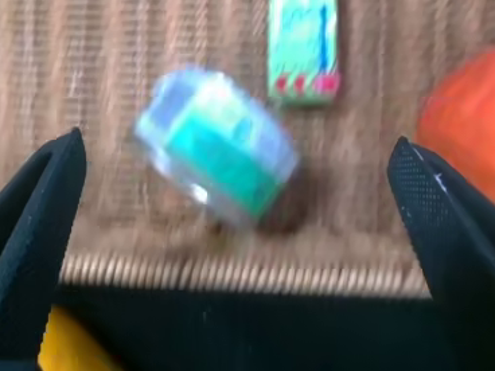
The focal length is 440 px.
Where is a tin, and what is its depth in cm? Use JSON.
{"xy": [217, 145], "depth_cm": 15.1}
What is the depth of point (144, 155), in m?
0.216
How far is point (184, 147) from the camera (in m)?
0.151
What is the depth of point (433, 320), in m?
0.207
